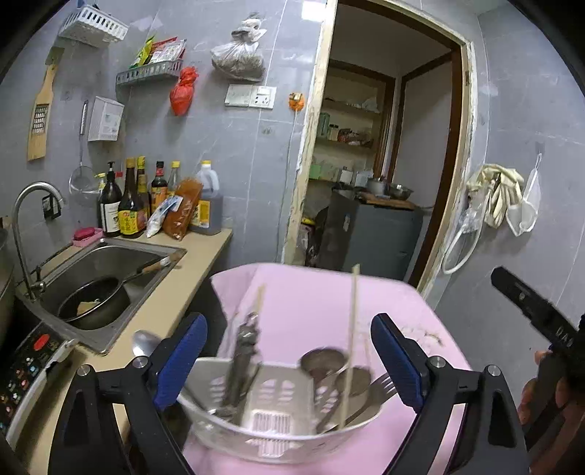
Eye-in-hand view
**Question:** Which of the doorway at pixel x=369, y=182 and the white slotted utensil caddy at pixel x=277, y=417 is at the front, depth-wise? Answer in JSON.
**Answer:** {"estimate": "white slotted utensil caddy"}

**Question:** how far between the sink at pixel x=106, y=266 and the white slotted utensil caddy at pixel x=277, y=417
[cm] A rough figure will do. Answer in JSON.
**Answer:** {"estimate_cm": 67}

**Question:** Say the depth of the point at x=219, y=129. [cm] A rough figure will do. Answer in JSON.
**Answer:** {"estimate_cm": 68}

**Question:** Tell me how far into the scene the pink cloth at pixel x=311, y=303 sits, measured from the camera. [cm] A rough figure will do. Answer in JSON.
**Answer:** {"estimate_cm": 49}

**Question:** Ranking the sink at pixel x=106, y=266 and the upright chopstick at pixel x=350, y=329 by distance from the camera, which comes out farther? Answer in JSON.
**Answer:** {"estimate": "sink"}

